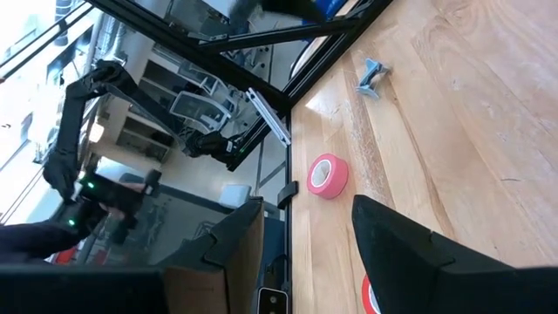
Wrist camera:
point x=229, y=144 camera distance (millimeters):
795
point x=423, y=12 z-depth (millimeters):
399
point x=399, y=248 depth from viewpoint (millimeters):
72
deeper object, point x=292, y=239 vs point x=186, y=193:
point x=186, y=193
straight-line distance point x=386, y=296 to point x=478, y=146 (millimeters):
236
